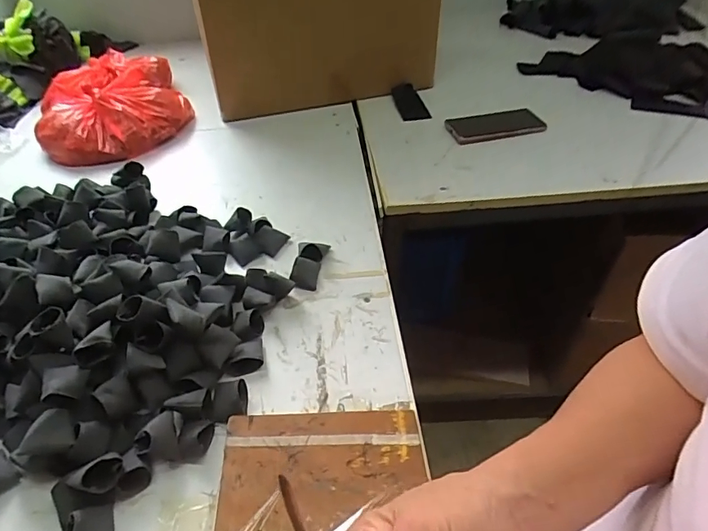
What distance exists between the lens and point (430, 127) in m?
0.874

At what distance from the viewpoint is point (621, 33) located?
1.150 m

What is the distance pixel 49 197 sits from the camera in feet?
2.201

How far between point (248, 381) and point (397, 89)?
26.49 inches

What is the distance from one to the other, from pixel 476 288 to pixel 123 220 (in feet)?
2.639

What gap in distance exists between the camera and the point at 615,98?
0.935m

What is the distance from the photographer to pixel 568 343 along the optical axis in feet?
3.890

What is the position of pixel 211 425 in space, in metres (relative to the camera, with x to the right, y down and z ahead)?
(-0.137, 0.153, 0.434)

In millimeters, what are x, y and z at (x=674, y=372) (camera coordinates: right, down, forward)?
(202, 69, 319)

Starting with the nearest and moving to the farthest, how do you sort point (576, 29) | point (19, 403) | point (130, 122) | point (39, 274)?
1. point (19, 403)
2. point (39, 274)
3. point (130, 122)
4. point (576, 29)

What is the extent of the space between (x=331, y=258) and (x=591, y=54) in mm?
871

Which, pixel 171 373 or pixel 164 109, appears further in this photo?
pixel 164 109

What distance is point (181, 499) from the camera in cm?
39.7

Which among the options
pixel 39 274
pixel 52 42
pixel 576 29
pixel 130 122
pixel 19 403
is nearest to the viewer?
pixel 19 403

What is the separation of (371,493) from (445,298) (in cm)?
78.6

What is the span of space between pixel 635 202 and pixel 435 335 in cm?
55.1

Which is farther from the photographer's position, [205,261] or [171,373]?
[205,261]

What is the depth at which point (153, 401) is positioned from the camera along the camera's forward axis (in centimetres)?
44.9

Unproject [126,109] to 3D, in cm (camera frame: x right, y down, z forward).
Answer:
(-42.5, -29.1, 82.9)

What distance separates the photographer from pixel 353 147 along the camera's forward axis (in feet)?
2.975

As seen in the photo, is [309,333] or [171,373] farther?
[309,333]

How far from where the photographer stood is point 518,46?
43.95 inches

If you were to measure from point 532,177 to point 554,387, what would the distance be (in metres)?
0.602
